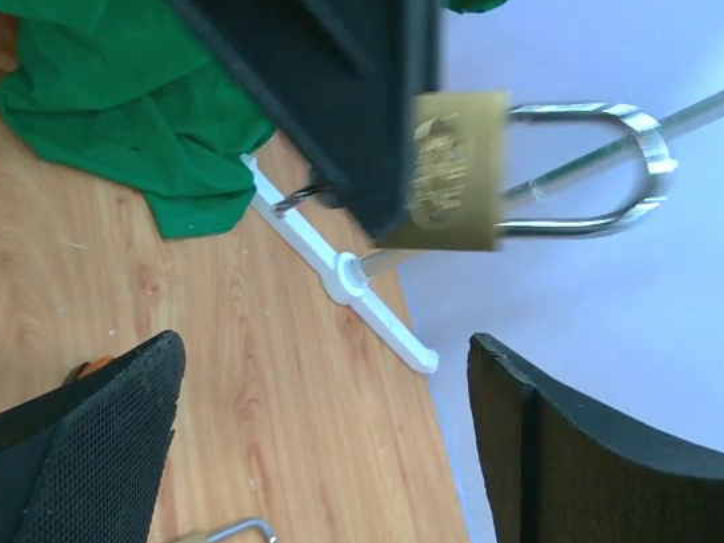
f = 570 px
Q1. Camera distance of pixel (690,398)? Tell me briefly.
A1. Measured from the camera, pixel (690,398) is 0.62 m away.

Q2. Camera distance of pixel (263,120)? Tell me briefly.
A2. Measured from the camera, pixel (263,120) is 0.60 m away.

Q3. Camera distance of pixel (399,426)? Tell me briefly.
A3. Measured from the camera, pixel (399,426) is 0.68 m away.

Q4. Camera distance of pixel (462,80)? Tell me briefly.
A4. Measured from the camera, pixel (462,80) is 0.83 m away.

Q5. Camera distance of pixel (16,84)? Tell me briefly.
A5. Measured from the camera, pixel (16,84) is 0.40 m away.

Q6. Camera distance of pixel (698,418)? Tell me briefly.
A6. Measured from the camera, pixel (698,418) is 0.61 m away.

